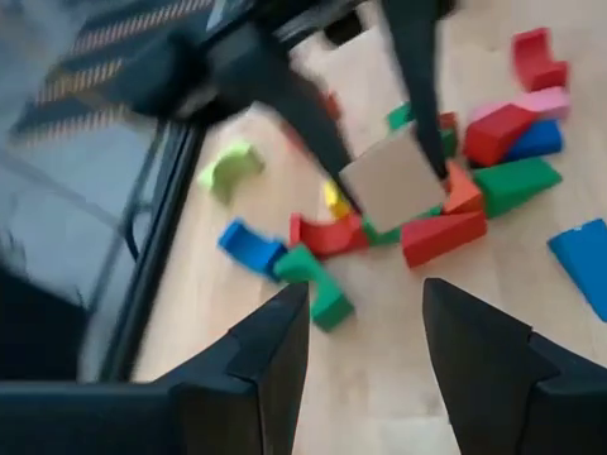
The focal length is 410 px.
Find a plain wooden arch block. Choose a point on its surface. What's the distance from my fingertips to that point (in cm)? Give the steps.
Where the fingertips would meet: pixel (370, 303), depth ~ 11.0 cm
Plain wooden arch block: pixel (388, 177), depth ~ 15.2 cm
Ahead = object depth - fingertip depth = 15.2 - 11.0 = 4.2 cm
Right of the fingertips ~ 1.1 cm
Down from the fingertips ~ -3.9 cm
Distance = sqrt(ahead**2 + right**2 + down**2) = sqrt(4.2**2 + 1.1**2 + (-3.9)**2) = 5.8 cm
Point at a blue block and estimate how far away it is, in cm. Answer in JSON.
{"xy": [586, 248], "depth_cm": 25.8}
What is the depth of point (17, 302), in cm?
130.2
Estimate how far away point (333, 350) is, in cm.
30.0
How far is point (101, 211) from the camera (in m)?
1.90
